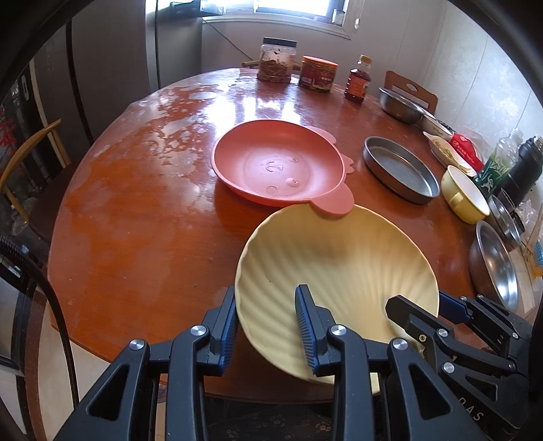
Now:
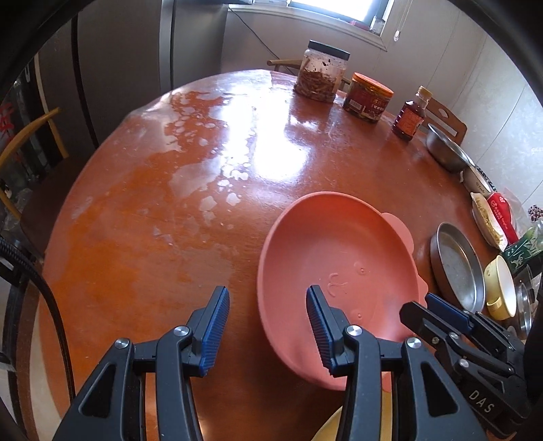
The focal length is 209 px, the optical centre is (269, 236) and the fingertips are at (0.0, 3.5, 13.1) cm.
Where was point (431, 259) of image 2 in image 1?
[369, 166]
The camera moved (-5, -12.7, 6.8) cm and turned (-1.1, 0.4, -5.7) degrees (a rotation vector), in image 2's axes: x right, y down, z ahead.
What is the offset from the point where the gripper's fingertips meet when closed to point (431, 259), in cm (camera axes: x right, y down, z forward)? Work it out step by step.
Same point in image 1: (369, 166)
Lens distortion: too large to triangulate
Depth by eye ≈ 19.2 cm
Right of the camera ≈ 19.4 cm
Down from the camera ≈ 2.7 cm
Offset = (right, down, depth) − fingertips = (19.4, 2.7, 19.2) − (0.0, 3.5, 13.1) = (19.4, -0.8, 6.1) cm
If I closed now, would that point be between the fingertips? no
